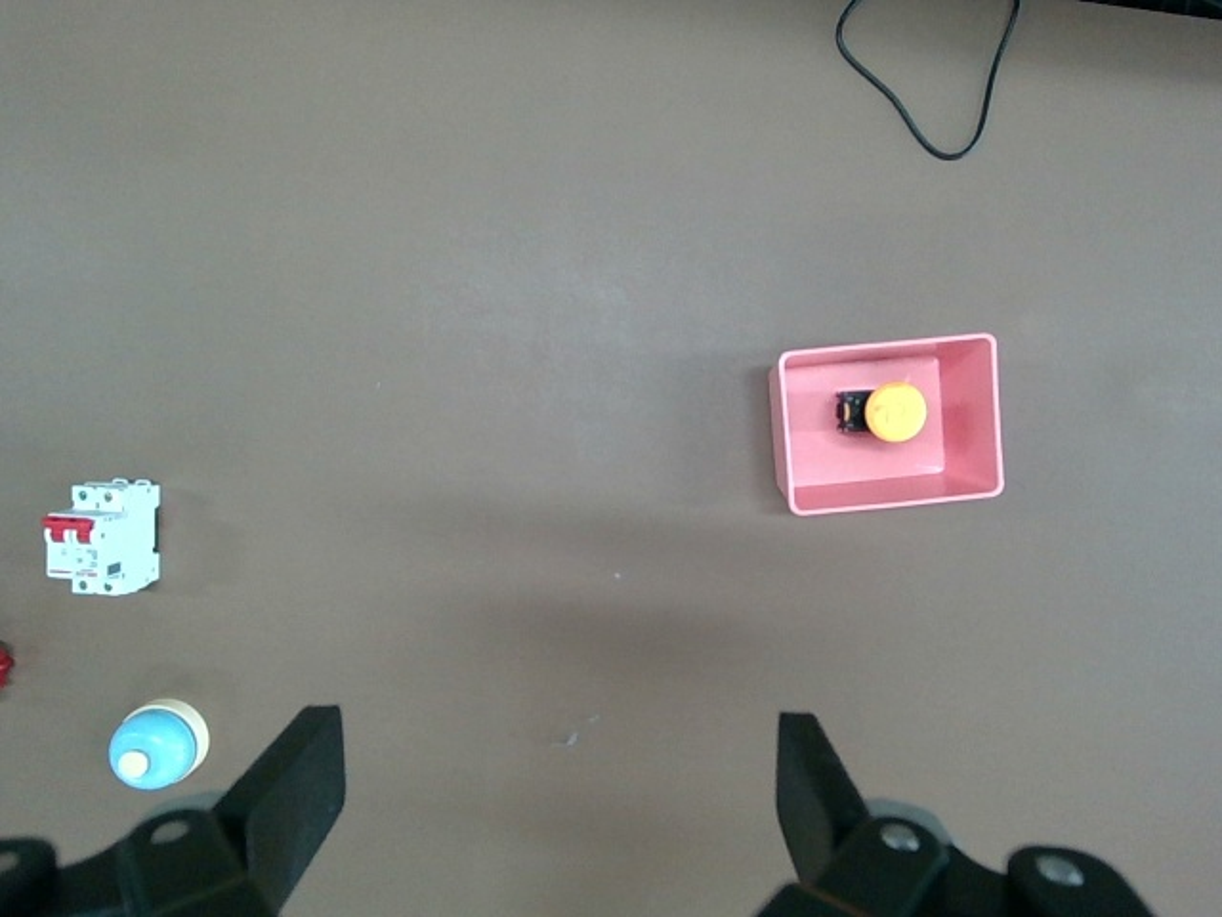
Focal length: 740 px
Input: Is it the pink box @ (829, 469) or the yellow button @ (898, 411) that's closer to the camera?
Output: The nearer one is the yellow button.
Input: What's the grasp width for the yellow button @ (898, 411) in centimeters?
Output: Approximately 3.9cm.
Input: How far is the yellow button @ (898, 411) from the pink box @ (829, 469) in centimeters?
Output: My estimate is 9.7cm.
